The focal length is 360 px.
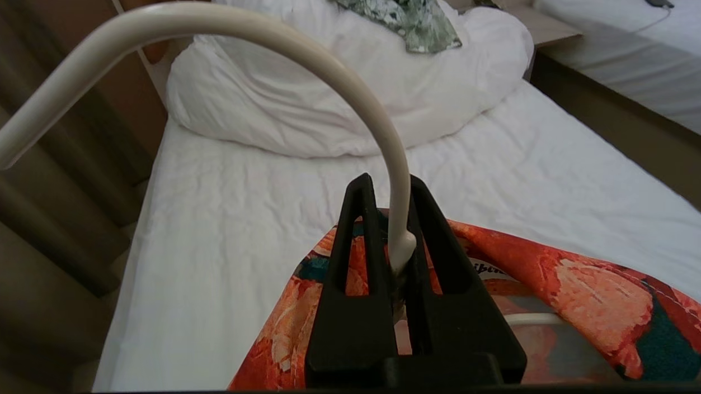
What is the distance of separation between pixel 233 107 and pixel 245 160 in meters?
0.155

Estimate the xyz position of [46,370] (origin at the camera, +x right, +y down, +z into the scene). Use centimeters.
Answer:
(-91.3, 52.2, 108.2)

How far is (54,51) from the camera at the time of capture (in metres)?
1.531

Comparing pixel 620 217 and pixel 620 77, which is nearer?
pixel 620 217

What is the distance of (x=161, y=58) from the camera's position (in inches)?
53.19

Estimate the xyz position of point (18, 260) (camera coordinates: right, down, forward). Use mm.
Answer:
(-884, 169, 966)

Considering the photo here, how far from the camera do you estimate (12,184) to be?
1099mm

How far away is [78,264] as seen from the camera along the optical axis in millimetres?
1284

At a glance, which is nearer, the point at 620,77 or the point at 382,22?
the point at 382,22

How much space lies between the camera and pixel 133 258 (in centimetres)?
82.2

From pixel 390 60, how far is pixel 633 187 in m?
0.607

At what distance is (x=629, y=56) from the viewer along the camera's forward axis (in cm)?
140.5

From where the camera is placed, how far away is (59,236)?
47.85 inches

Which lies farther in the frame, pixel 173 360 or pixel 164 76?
pixel 164 76

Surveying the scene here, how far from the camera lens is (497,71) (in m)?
1.025

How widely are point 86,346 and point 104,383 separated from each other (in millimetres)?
742

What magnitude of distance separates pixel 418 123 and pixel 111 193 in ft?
4.803

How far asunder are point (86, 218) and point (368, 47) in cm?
130.0

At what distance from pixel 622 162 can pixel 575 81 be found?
1132 millimetres

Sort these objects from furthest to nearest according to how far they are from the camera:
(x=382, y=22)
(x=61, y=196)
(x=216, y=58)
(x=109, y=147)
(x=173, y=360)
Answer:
(x=109, y=147) → (x=61, y=196) → (x=216, y=58) → (x=382, y=22) → (x=173, y=360)

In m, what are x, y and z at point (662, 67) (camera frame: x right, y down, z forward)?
(1.126, -0.469, 1.303)

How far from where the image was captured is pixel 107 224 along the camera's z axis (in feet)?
5.158

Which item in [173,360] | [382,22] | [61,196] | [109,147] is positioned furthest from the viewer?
[109,147]
